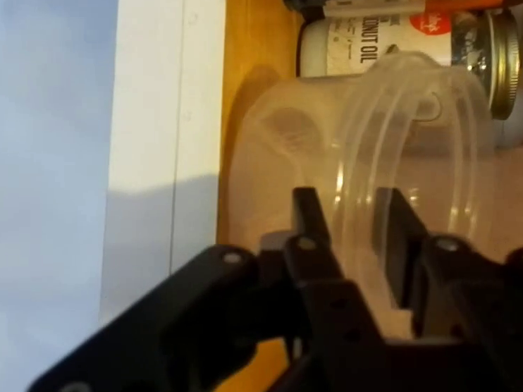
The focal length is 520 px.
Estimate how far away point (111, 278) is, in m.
0.21
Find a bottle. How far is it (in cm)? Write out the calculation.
Pixel: (468, 40)
Edge pixels: (308, 24), (519, 68)
Size in the image = sqrt((519 - 308)**2 + (68 - 24)**2) = 216 px
Physical size ~ 13.4 cm
Distance from the camera = focal length * physical size / size in the image = 520 * 13.4 / 216 = 32.3 cm
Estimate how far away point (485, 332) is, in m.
0.09
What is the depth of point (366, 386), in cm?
7.3
